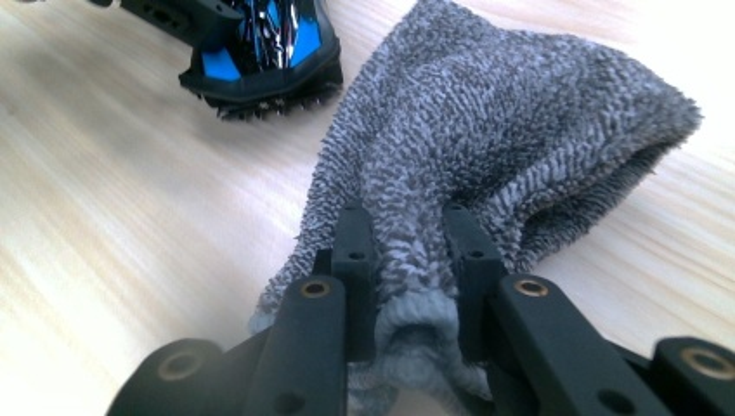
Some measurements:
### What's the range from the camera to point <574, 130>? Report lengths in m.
Around 0.096 metres

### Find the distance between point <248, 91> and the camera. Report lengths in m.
Around 0.153 metres

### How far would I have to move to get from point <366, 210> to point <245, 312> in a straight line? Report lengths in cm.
Around 7.8 centimetres

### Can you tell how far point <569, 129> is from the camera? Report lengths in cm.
Around 9.7 centimetres

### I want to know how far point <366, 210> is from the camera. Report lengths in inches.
Around 3.8 inches

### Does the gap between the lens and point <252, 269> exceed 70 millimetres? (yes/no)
Yes

